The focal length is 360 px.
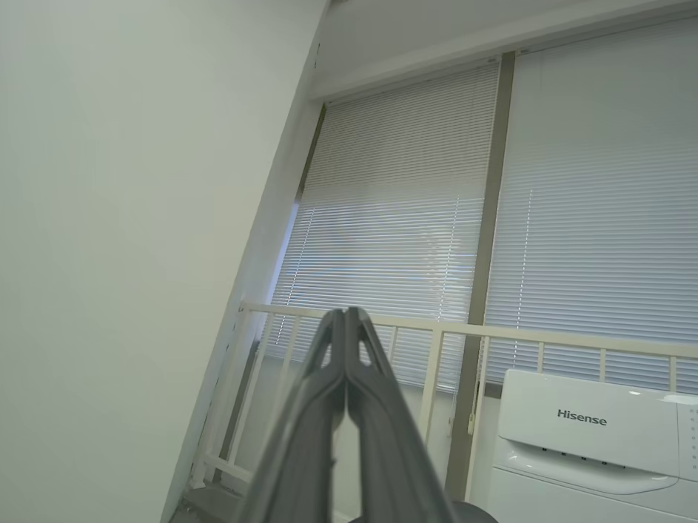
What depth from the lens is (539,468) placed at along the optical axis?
0.436 metres

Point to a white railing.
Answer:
(549, 341)

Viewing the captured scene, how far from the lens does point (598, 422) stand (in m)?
0.416

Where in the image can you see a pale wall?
(68, 220)

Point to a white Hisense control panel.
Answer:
(622,434)

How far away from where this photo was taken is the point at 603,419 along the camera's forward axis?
0.414 metres

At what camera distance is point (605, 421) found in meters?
0.414
